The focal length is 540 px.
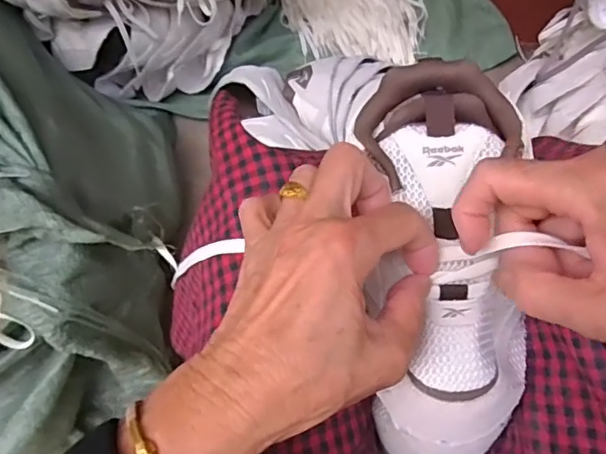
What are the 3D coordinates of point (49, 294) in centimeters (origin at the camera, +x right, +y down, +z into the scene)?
(-23.8, 6.3, 54.6)

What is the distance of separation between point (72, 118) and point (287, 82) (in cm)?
28.2

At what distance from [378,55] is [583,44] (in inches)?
13.10

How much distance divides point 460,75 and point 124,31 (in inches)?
22.66

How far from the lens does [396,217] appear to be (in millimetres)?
249

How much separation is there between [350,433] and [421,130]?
0.181 metres

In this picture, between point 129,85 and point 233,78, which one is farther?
point 129,85

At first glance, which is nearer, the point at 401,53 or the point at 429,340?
the point at 429,340

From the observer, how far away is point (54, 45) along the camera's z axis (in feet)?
2.686

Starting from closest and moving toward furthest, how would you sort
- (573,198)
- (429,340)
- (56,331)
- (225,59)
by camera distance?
(573,198) < (429,340) < (56,331) < (225,59)

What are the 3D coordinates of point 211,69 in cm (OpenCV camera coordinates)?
(-14.1, -25.3, 86.8)

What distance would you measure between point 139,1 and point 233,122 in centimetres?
49.5

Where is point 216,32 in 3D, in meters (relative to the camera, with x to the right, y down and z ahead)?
(-0.128, -0.303, 0.839)

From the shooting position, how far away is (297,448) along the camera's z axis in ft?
0.994

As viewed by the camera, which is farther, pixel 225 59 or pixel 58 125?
pixel 225 59

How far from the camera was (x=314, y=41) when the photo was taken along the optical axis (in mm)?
894

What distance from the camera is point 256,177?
33.1 cm

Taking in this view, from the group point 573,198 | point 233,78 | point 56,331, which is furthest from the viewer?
point 233,78

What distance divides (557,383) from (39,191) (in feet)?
1.633

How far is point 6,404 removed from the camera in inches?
23.95

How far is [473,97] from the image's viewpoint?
305 millimetres

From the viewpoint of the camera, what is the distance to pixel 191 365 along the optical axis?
0.238m

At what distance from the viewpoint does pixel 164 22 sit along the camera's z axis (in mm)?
787
